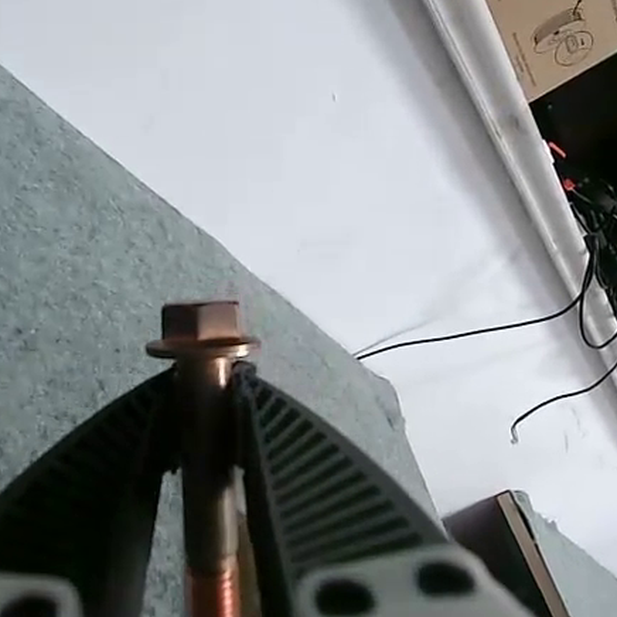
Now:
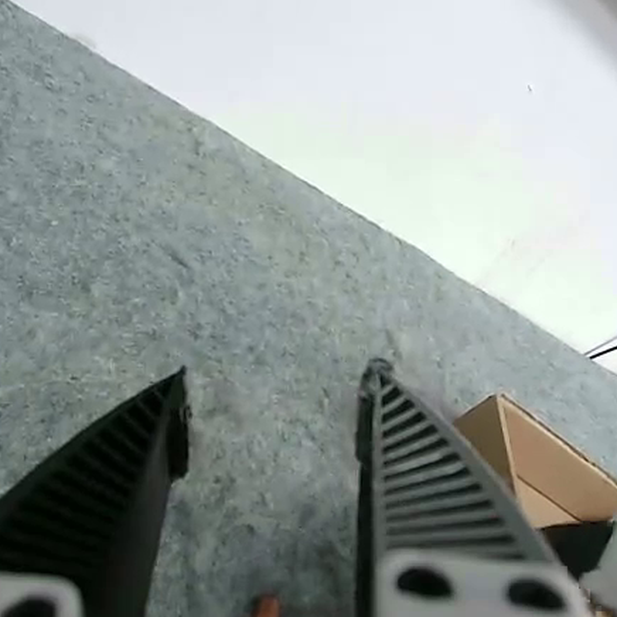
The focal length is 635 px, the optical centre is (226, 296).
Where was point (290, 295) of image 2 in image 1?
[74, 274]
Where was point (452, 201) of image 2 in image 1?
[252, 197]
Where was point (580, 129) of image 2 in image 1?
[372, 146]
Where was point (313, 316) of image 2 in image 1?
[97, 299]
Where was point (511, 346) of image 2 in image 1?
[291, 344]
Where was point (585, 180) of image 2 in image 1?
[370, 195]
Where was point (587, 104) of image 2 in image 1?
[380, 123]
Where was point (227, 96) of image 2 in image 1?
[25, 42]
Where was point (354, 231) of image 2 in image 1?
[154, 214]
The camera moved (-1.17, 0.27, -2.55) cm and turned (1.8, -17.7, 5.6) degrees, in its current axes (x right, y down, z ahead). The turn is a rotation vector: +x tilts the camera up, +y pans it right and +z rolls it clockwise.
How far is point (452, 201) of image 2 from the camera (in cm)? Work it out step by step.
Same point in image 1: (252, 197)
Lens distortion: small
Without the rotation = (252, 197) rotated by (-1.8, 17.7, -5.6) degrees = (447, 200)
Parallax in x = 447 - 452 = -5 px, too small to triangulate
Estimated depth ≈ 51.6 cm
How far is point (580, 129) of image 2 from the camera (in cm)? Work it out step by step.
Same point in image 1: (372, 146)
Lens distortion: small
Without the rotation = (372, 146) rotated by (-1.8, 17.7, -5.6) degrees = (582, 124)
Parallax in y = 124 - 129 = -5 px, too small to triangulate
Estimated depth ≈ 47.6 cm
